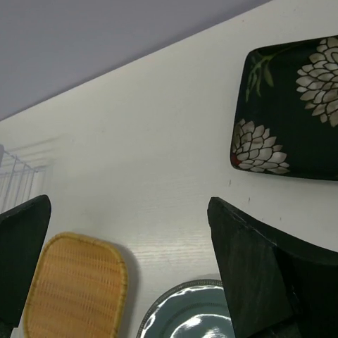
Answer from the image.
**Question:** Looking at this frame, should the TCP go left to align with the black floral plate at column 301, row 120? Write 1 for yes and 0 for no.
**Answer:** 0

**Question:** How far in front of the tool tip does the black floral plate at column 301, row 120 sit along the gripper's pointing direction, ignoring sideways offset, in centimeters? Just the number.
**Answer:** 20

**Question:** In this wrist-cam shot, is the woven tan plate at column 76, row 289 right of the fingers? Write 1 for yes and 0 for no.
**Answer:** 0

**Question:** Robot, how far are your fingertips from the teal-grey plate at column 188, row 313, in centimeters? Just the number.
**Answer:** 28

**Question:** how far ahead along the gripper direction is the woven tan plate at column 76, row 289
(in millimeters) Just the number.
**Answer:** 56

